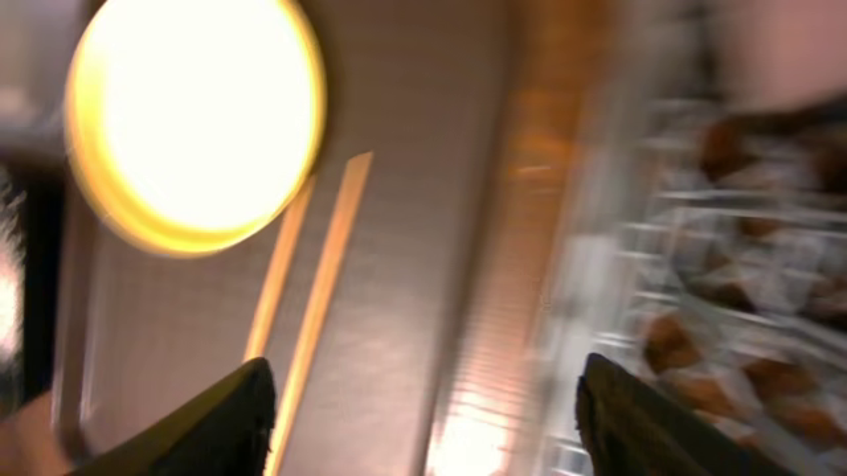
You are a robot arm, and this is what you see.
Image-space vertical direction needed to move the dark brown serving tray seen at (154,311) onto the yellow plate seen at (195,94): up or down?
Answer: Up.
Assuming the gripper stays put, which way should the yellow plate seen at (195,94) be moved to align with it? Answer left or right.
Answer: Right.
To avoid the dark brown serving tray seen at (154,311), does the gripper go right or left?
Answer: Right.
